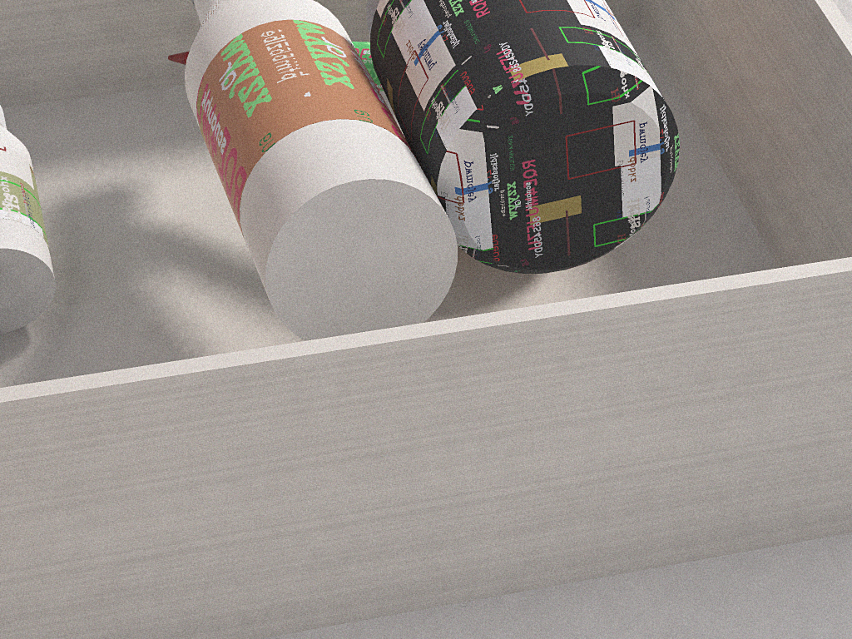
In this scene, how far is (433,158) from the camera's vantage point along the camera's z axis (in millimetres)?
783

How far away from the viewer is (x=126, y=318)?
91.6 centimetres

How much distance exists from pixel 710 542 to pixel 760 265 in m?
0.152

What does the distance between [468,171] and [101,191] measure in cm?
24.0

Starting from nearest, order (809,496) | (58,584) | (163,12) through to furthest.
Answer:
(58,584) → (809,496) → (163,12)

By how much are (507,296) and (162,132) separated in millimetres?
164

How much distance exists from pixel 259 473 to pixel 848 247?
0.799 ft

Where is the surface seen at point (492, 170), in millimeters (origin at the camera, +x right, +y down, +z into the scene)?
(20, -46, 775)

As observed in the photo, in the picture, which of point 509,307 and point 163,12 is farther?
point 163,12

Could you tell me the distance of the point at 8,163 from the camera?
0.910 metres

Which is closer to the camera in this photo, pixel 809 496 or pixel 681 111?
pixel 809 496

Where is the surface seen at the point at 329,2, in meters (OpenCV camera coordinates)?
(-0.039, -0.128, 1.016)

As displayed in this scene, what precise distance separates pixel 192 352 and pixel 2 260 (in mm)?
75

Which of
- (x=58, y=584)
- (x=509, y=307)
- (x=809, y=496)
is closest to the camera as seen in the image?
(x=58, y=584)

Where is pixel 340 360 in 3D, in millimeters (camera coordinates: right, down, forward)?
(-25, 12, 736)

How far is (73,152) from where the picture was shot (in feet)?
3.240

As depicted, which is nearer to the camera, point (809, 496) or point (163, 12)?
point (809, 496)

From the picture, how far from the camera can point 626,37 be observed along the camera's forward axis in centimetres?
80.7

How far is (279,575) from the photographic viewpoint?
79.0cm

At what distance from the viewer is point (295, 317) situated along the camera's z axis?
2.520 feet

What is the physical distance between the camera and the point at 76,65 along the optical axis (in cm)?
100.3

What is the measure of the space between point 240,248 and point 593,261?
13.3 centimetres

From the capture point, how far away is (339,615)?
81.0 centimetres
